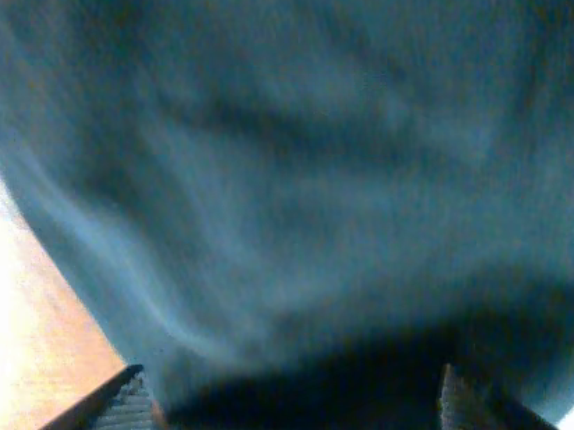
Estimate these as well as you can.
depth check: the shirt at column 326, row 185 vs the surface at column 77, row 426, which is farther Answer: The shirt at column 326, row 185.
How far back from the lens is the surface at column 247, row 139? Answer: Roughly 13.0 cm.
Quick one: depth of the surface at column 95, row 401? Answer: Roughly 7.5 cm.
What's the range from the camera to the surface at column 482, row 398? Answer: Roughly 7.4 cm.
